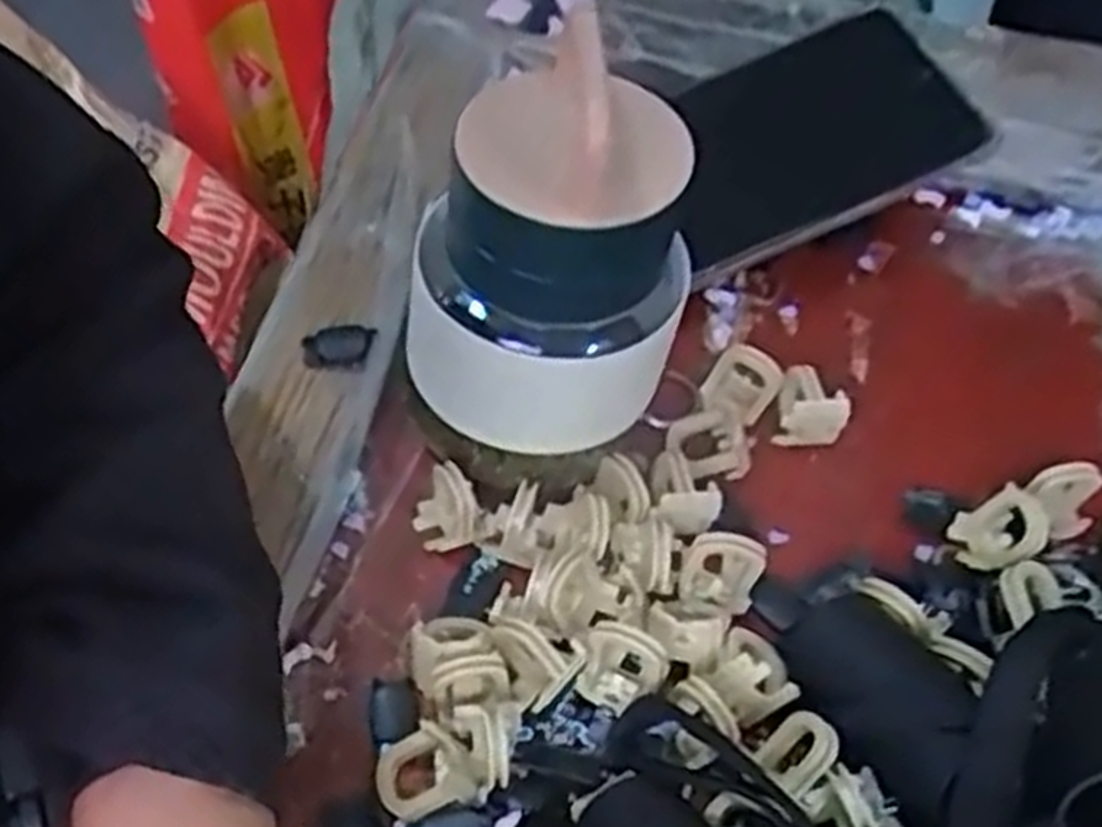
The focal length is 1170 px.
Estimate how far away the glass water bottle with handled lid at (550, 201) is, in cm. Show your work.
Endpoints: (593, 5), (446, 428)
Physical size: about 12.4 cm
Size in the image = sqrt((593 - 446)^2 + (428 - 5)^2) = 448 px
Depth = focal length * physical size / size in the image = 1170 * 12.4 / 448 = 32.4 cm
